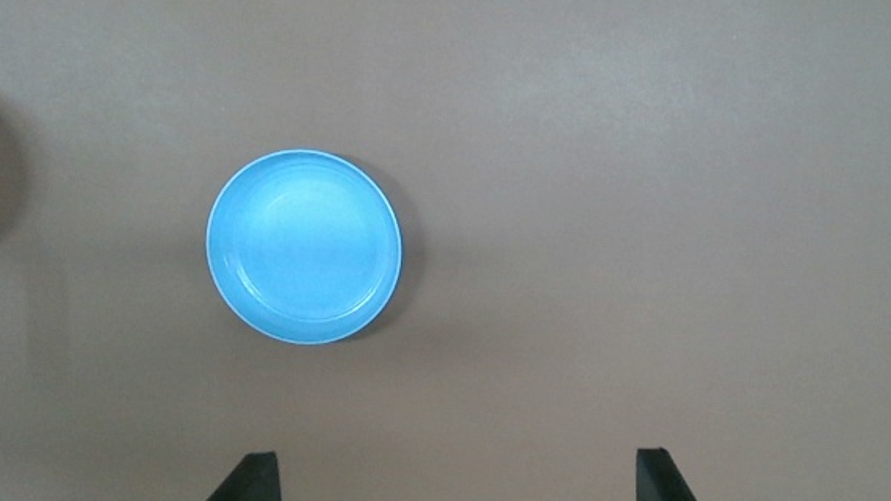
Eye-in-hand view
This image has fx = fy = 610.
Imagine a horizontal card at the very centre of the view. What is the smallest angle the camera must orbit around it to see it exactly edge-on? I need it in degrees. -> 79°
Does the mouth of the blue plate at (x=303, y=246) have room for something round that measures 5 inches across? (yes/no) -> Yes
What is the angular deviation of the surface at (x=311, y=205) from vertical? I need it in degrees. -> 89°
